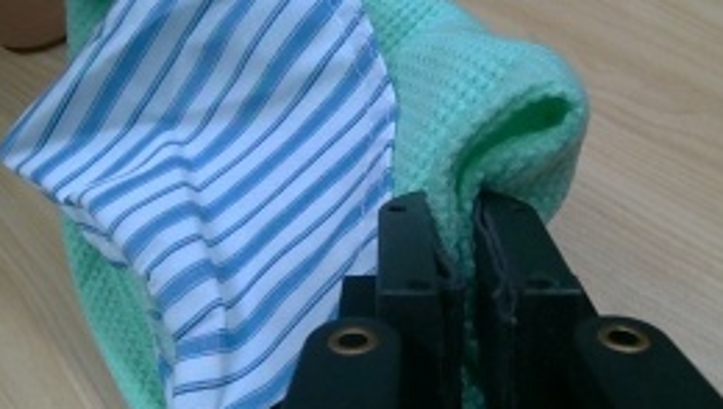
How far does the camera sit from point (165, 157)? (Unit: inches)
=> Roughly 5.7 inches from the viewpoint.
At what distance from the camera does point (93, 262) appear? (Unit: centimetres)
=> 18.1 centimetres.
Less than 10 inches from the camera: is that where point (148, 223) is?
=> yes
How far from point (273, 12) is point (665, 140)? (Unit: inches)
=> approx 6.3 inches
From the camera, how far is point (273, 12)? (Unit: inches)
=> Somewhere near 5.4 inches.
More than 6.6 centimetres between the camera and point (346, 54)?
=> yes
